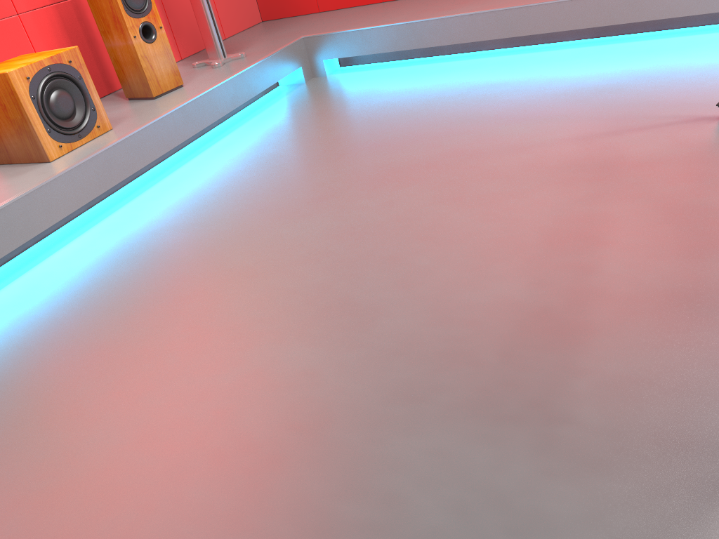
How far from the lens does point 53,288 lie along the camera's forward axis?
2064 mm

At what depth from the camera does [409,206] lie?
2030 mm

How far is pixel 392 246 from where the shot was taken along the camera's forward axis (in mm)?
1824

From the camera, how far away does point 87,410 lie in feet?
4.79

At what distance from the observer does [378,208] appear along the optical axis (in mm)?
2069

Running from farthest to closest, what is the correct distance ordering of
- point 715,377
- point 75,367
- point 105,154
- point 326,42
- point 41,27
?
point 326,42 → point 41,27 → point 105,154 → point 75,367 → point 715,377

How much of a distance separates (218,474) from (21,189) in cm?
156

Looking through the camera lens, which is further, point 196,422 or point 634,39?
point 634,39

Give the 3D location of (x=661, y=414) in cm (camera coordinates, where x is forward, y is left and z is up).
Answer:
(110, -53, -26)

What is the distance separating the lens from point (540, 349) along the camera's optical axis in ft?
4.30

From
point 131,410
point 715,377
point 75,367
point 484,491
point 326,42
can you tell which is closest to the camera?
point 484,491

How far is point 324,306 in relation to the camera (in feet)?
5.34

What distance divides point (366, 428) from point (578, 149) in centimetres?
138

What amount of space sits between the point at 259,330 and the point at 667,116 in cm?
164

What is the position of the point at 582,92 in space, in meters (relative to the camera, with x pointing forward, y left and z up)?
(2.61, -0.94, 0.74)

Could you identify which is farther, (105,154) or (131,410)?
(105,154)

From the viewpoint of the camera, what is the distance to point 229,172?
2682 mm

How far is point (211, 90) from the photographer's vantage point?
3044mm

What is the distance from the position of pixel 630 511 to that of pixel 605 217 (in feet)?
3.13

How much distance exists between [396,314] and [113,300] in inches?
36.4

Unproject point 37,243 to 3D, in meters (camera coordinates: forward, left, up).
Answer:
(2.44, 1.26, 0.10)

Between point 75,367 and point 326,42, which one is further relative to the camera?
point 326,42

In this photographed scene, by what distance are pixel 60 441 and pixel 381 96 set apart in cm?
235
